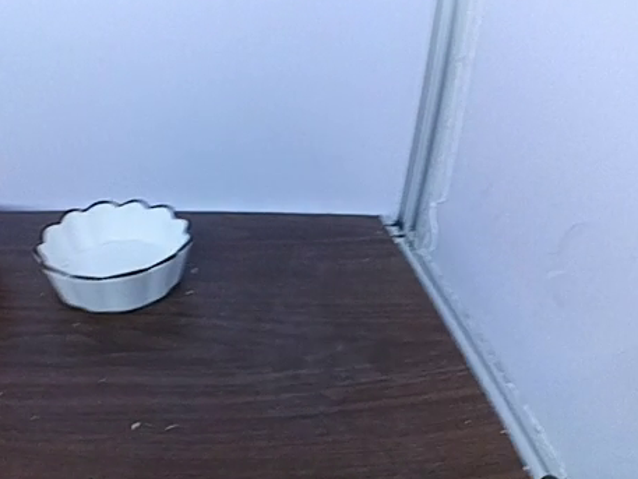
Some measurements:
Operator: Pixel (612, 355) vs pixel (32, 324): is the first one nearer the camera? Reply YES or NO.
Robot: YES.
Operator: Work out how far pixel (18, 404) is from the camera's viewpoint. In metres, please. A rough figure will do.
Robot: About 0.26 m.
Operator: What distance separates pixel (539, 295) from the camera? In metres, please. A rough figure will do.
Robot: About 0.37 m.
